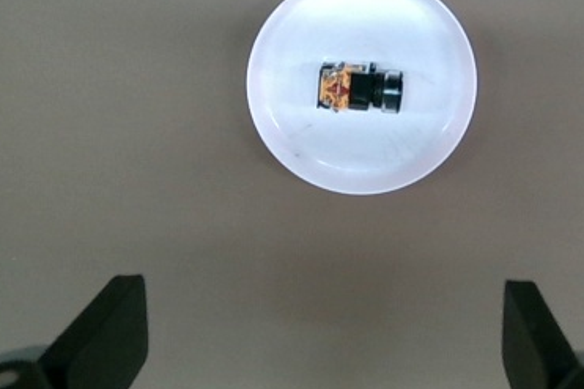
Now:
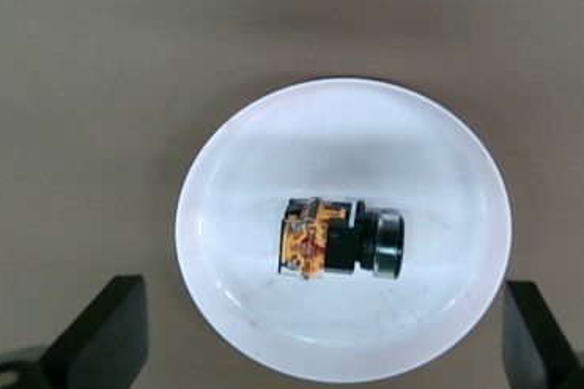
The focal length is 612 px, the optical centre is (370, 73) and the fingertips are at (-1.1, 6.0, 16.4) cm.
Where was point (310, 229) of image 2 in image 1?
[339, 76]
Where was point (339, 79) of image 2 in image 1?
out of view
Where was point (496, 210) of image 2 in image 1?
[467, 73]
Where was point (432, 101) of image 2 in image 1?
out of view
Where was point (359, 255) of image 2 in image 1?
[372, 97]
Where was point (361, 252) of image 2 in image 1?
[373, 94]
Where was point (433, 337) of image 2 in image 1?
[423, 164]
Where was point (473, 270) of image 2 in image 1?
[450, 115]
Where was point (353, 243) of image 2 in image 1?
[367, 86]
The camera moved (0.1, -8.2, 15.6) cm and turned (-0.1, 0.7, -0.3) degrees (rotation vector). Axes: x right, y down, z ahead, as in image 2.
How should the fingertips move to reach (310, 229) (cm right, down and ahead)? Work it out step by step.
In image 1: (339, 76)
Lens distortion: small
Without the rotation = (339, 76) rotated by (0.1, -0.7, 0.3) degrees = (331, 75)
Parallax in y = 75 − 229 = -154 px
Pixels from centre = 75 − 73 = 2 px
Depth = (focal length × move down − pixels from centre × move ahead) ÷ parallax = (612 × (-8.2) − 2 × 15.6) ÷ (-154) = (-5018.4 − 31.2) ÷ (-154) = -5049.6 ÷ (-154) = 32.8 cm
Right of the camera = (x − centre x) × depth ÷ focal length = (310 − 370) × 32.8 ÷ 612 = -3.2 cm
Down from the camera = (y − centre y) × depth ÷ focal length = (229 − 73) × 32.8 ÷ 612 = 8.4 cm
Offset = (right, down, depth) − fingertips = (-3.2, 8.4, 32.8) − (-1.1, 6.0, 16.4) = (-2.1, 2.4, 16.4) cm
Between the fingers? no
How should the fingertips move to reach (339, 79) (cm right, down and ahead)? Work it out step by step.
In image 1: out of view, so can't triangulate
Depth ≈ 31.8 cm
Right of the camera = (x − centre x) × depth ÷ focal length = (339 − 370) × 31.8 ÷ 612 = -1.6 cm
Down from the camera = (y − centre y) × depth ÷ focal length = (79 − 73) × 31.8 ÷ 612 = 0.3 cm
Offset = (right, down, depth) − fingertips = (-1.6, 0.3, 31.8) − (-1.1, 6.0, 16.4) = (-0.5, -5.7, 15.4) cm
Between the fingers? no
